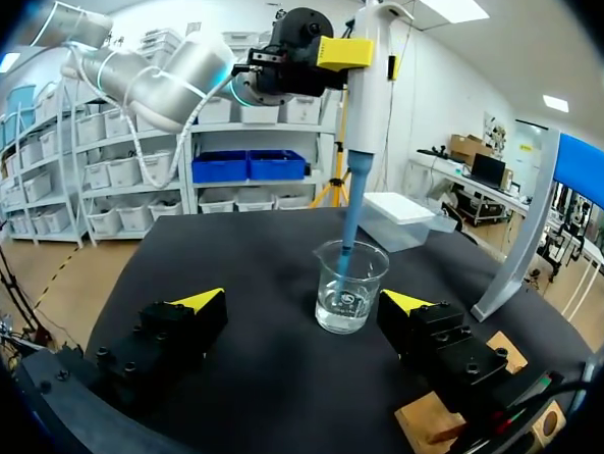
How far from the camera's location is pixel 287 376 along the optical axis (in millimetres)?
156

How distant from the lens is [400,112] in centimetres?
212.2

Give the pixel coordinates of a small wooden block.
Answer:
(437, 422)

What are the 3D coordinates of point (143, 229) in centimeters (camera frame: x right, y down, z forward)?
(-138.9, 3.6, 150.9)

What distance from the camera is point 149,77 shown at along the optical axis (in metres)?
0.207

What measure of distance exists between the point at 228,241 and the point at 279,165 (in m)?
1.247

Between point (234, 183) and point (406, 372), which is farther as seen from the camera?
point (234, 183)

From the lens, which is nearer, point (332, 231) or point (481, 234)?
point (332, 231)

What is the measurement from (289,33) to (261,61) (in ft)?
0.174

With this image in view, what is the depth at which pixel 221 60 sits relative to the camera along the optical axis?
245 millimetres

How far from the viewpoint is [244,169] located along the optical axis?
4.830 ft

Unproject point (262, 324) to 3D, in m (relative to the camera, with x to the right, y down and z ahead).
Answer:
(-0.042, 0.103, 0.208)

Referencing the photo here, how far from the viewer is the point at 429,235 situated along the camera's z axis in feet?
1.355

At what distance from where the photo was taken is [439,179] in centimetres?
246.3

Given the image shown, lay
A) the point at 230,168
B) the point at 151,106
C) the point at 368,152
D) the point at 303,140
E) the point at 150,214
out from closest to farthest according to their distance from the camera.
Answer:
the point at 368,152 → the point at 151,106 → the point at 230,168 → the point at 150,214 → the point at 303,140

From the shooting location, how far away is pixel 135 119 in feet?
3.878

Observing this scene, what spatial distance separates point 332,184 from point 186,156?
1.122 m

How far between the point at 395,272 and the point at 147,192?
2.081m
